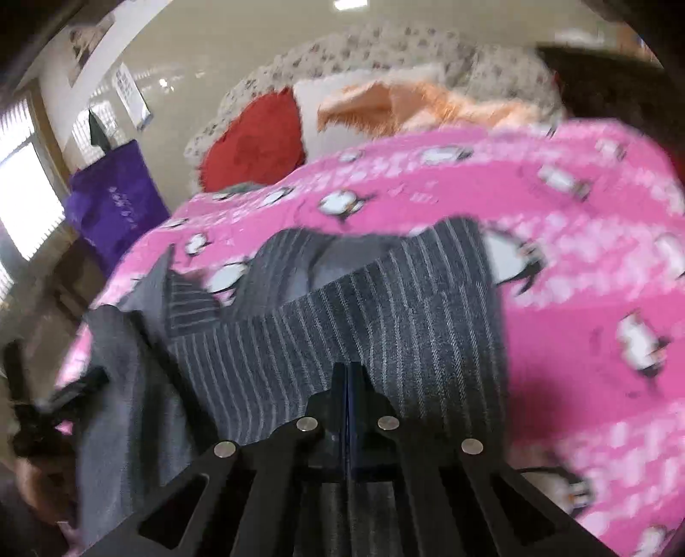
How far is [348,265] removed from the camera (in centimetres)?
14.6

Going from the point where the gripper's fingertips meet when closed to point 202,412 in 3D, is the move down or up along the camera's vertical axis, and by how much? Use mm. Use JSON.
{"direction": "down", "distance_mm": 29}

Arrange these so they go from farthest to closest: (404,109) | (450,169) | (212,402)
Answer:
(404,109), (450,169), (212,402)

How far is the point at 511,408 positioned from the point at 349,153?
0.332 metres

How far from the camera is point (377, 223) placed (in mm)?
175

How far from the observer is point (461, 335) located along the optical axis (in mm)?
112

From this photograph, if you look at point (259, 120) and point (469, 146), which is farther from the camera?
point (259, 120)

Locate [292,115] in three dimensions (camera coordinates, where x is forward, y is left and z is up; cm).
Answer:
(60.2, 15.0, 53.2)

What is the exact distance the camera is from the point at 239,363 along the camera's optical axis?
0.140 metres

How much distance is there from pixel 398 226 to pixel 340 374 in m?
0.105

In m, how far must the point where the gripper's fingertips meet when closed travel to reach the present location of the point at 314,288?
0.051

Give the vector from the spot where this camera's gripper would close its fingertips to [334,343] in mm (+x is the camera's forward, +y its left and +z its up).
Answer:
(3, 7, 17)

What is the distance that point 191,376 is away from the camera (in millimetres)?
140

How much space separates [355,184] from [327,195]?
2.8 centimetres

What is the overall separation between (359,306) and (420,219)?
0.077 meters

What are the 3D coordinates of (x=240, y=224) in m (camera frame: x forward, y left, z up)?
(0.263, 0.114, 0.086)

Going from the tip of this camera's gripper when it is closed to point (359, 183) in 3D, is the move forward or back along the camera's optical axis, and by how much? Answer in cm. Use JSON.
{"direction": "forward", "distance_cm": 9.3}

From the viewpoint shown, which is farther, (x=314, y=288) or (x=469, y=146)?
(x=469, y=146)

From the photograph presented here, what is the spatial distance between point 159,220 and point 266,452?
0.747 meters

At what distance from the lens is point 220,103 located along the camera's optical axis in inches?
28.33

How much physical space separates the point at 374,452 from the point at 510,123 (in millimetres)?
460

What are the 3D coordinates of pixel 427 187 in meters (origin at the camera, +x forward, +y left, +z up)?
(0.186, -0.064, 0.091)

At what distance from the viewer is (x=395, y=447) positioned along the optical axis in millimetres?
67

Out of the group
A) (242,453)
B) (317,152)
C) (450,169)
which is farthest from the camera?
(317,152)

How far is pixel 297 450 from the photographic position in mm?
67

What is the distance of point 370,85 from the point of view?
1.268 feet

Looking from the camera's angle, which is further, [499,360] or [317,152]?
[317,152]
